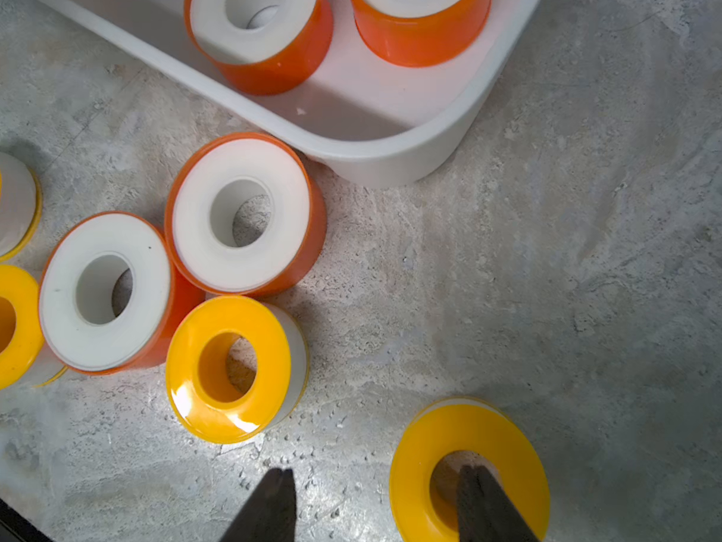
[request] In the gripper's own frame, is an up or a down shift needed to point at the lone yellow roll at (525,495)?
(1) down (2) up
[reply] 1
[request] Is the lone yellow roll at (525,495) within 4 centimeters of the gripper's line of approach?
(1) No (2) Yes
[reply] 1
